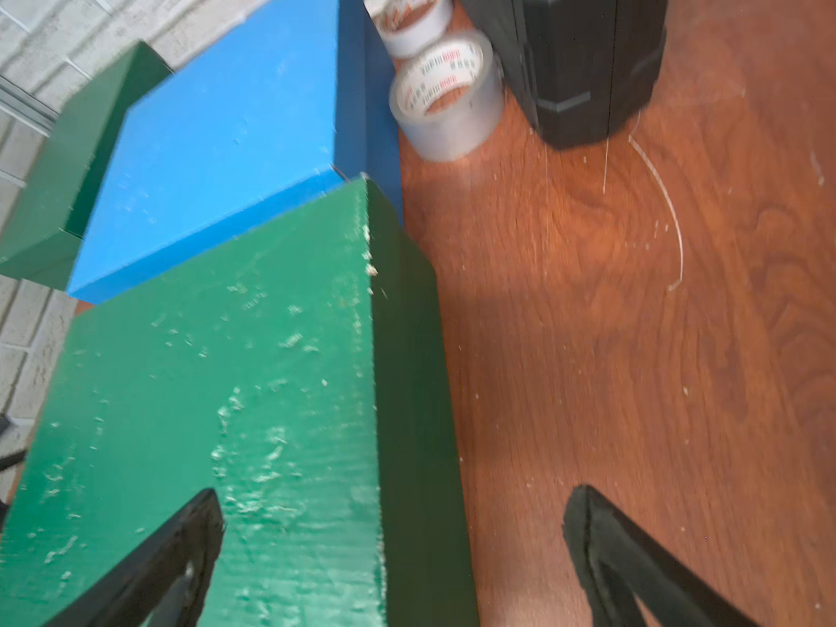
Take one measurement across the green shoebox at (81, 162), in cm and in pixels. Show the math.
Actual size ≈ 38.4 cm
Endpoints: (24, 278), (141, 42)
Apparent size = √((141 − 24)² + (278 − 42)²) = 263 px
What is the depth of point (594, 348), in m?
0.22
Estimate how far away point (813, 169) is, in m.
0.20
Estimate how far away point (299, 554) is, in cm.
15.0
